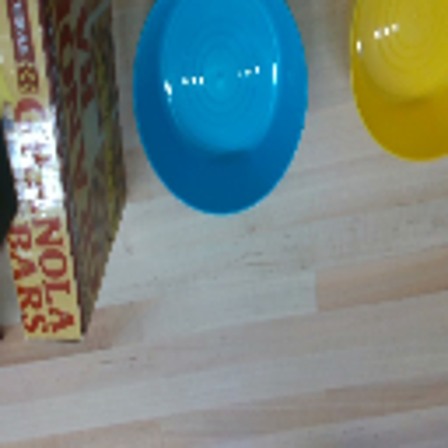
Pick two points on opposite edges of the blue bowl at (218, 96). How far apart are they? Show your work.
Actual size ~ 12.1 cm
Edge pixels: (134, 106), (306, 106)
Size in pixels = 306 - 134 = 172 px
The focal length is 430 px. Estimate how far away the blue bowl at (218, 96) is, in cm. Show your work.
Distance = focal length * actual size / size in pixels = 430 * 12.1 / 172 = 30.2 cm
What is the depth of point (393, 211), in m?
0.37
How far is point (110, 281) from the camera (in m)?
0.40
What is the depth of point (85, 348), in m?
0.42
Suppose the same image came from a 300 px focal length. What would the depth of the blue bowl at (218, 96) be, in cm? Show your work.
Distance = focal length * actual size / size in pixels = 300 * 12.1 / 172 = 21.1 cm
